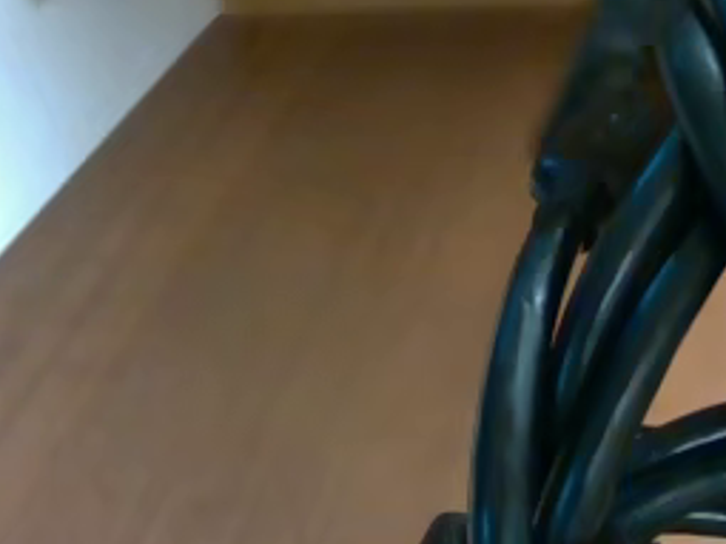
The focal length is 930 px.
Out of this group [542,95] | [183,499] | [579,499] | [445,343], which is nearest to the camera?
[579,499]

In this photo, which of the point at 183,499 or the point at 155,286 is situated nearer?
the point at 183,499

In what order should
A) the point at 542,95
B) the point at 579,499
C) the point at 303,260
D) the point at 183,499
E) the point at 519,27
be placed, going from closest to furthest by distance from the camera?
the point at 579,499 < the point at 183,499 < the point at 303,260 < the point at 542,95 < the point at 519,27

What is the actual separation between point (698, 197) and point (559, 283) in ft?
0.056

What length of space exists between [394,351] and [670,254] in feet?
1.605

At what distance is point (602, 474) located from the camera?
0.085 meters

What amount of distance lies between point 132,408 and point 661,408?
12.44 inches

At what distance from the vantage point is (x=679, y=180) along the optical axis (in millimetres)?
86

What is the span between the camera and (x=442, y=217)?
66.3cm

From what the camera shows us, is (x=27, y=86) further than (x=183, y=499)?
Yes

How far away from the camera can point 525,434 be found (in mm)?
88

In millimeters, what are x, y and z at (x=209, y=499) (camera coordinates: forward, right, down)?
(527, -79, 122)

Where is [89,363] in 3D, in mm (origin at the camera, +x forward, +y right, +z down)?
(634, -169, 57)

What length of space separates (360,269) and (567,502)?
0.556 meters

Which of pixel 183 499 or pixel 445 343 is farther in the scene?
pixel 445 343

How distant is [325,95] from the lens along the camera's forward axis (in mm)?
832

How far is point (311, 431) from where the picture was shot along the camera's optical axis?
0.544 m

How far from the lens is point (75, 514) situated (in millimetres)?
543

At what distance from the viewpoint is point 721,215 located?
0.084 meters

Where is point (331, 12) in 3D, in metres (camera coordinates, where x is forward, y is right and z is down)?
(0.960, -0.029, -0.265)

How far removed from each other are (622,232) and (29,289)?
2.212ft

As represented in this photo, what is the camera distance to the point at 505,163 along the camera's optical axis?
2.275 ft

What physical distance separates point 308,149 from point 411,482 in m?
0.350
